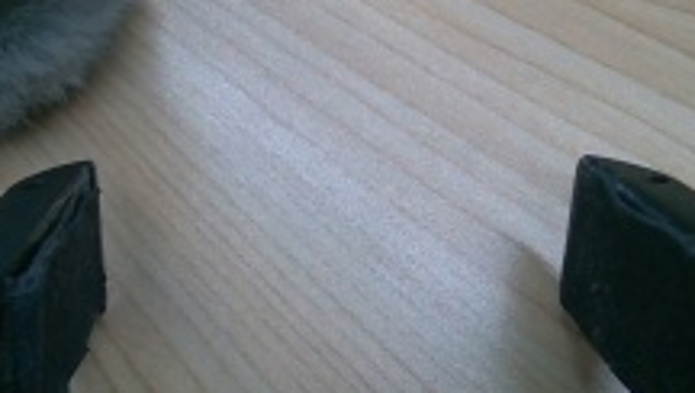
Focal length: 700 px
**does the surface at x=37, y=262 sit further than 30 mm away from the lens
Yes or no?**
Yes.

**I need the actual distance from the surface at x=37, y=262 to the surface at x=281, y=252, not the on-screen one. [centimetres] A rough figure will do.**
5 cm.

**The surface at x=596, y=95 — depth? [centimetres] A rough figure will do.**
13 cm.

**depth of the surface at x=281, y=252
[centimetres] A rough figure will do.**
11 cm.

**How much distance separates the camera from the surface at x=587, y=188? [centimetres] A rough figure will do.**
9 cm.

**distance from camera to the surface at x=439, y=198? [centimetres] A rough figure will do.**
12 cm.

